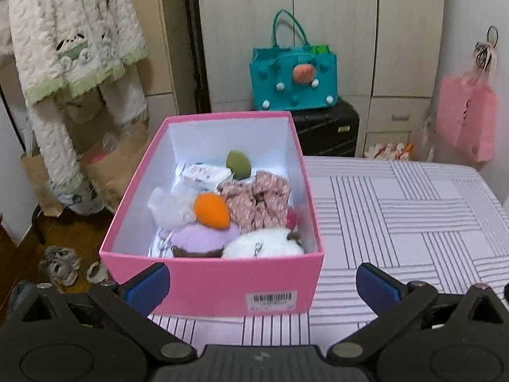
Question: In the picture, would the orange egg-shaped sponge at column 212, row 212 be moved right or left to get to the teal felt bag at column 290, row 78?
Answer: right

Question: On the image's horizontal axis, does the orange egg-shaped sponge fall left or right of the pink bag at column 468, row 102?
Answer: left

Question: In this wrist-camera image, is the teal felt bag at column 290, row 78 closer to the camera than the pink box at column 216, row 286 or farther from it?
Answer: farther

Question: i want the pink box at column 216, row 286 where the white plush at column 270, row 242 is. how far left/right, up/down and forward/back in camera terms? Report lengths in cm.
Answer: 5 to the right, 4 up and 4 forward

